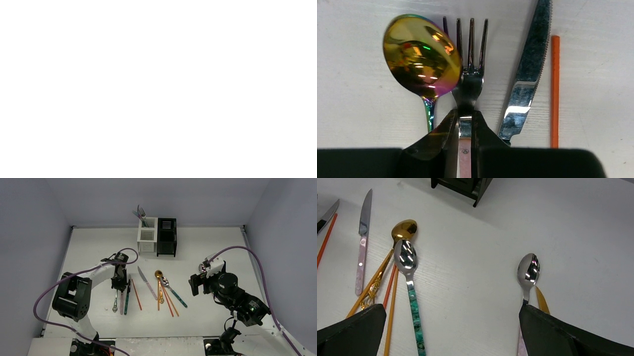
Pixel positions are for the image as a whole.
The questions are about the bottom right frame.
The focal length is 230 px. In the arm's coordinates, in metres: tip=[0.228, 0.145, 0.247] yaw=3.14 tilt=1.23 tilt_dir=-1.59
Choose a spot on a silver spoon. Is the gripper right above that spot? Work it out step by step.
Silver spoon: pixel (527, 269)
Where the gripper would land: (444, 344)
Error right in the picture ~ 0.147 m
Error up in the picture ~ 0.127 m
Picture right, in the arm's axes = (cos(yaw), sin(yaw)) = (cos(3.14), sin(3.14)) = (-1.000, 0.002)
Picture up, in the arm's axes = (-sin(yaw), cos(yaw)) = (-0.002, -1.000)
Move = error right * picture right + error up * picture up = 0.147 * (-1.000, 0.002) + 0.127 * (-0.002, -1.000) = (-0.147, -0.127) m
Goal = tip + move = (0.228, 0.145) + (-0.147, -0.127) = (0.081, 0.018) m
Length of the move = sqrt((-0.147)**2 + (-0.127)**2) = 0.194 m
Lined up (within 0.02 m)? 0.194 >= 0.02, so no
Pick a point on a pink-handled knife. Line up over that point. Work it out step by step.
Pink-handled knife: pixel (362, 249)
Where the gripper would land: (444, 344)
Error right in the picture ~ -0.157 m
Error up in the picture ~ 0.173 m
Picture right, in the arm's axes = (cos(yaw), sin(yaw)) = (cos(3.14), sin(3.14)) = (-1.000, 0.002)
Picture up, in the arm's axes = (-sin(yaw), cos(yaw)) = (-0.002, -1.000)
Move = error right * picture right + error up * picture up = -0.157 * (-1.000, 0.002) + 0.173 * (-0.002, -1.000) = (0.157, -0.173) m
Goal = tip + move = (0.228, 0.145) + (0.157, -0.173) = (0.385, -0.028) m
Length of the move = sqrt(0.157**2 + (-0.173)**2) = 0.234 m
Lined up already (within 0.02 m)? 0.234 >= 0.02, so no
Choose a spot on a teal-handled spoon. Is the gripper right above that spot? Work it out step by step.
Teal-handled spoon: pixel (412, 295)
Where the gripper would land: (444, 344)
Error right in the picture ~ -0.057 m
Error up in the picture ~ 0.080 m
Picture right, in the arm's axes = (cos(yaw), sin(yaw)) = (cos(3.14), sin(3.14)) = (-1.000, 0.002)
Picture up, in the arm's axes = (-sin(yaw), cos(yaw)) = (-0.002, -1.000)
Move = error right * picture right + error up * picture up = -0.057 * (-1.000, 0.002) + 0.080 * (-0.002, -1.000) = (0.057, -0.080) m
Goal = tip + move = (0.228, 0.145) + (0.057, -0.080) = (0.285, 0.065) m
Length of the move = sqrt(0.057**2 + (-0.080)**2) = 0.098 m
Lined up (within 0.02 m)? 0.098 >= 0.02, so no
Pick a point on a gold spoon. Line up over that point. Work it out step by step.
Gold spoon: pixel (404, 230)
Where the gripper would land: (444, 344)
Error right in the picture ~ -0.081 m
Error up in the picture ~ 0.210 m
Picture right, in the arm's axes = (cos(yaw), sin(yaw)) = (cos(3.14), sin(3.14)) = (-1.000, 0.002)
Picture up, in the arm's axes = (-sin(yaw), cos(yaw)) = (-0.002, -1.000)
Move = error right * picture right + error up * picture up = -0.081 * (-1.000, 0.002) + 0.210 * (-0.002, -1.000) = (0.081, -0.210) m
Goal = tip + move = (0.228, 0.145) + (0.081, -0.210) = (0.309, -0.065) m
Length of the move = sqrt(0.081**2 + (-0.210)**2) = 0.225 m
Lined up already (within 0.02 m)? 0.225 >= 0.02, so no
